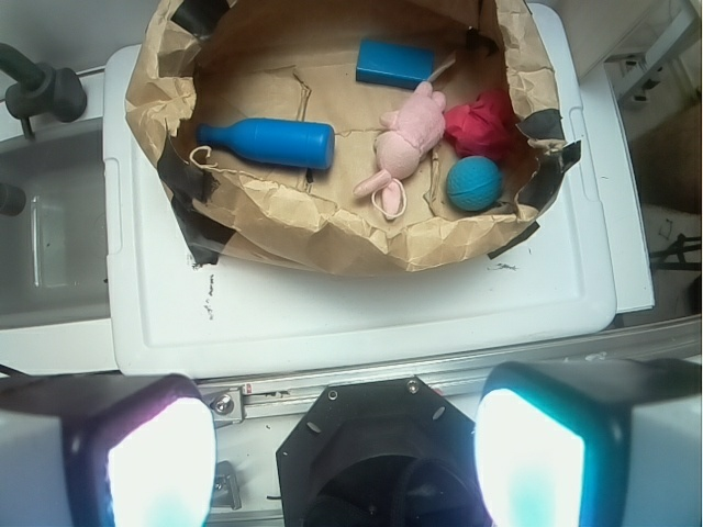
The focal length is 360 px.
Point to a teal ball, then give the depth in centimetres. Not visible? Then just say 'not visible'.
(x=473, y=182), 26 cm
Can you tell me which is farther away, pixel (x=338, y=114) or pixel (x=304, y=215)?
pixel (x=338, y=114)
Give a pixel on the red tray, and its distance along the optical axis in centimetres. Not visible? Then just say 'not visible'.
not visible
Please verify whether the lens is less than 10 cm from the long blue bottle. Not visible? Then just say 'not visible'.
no
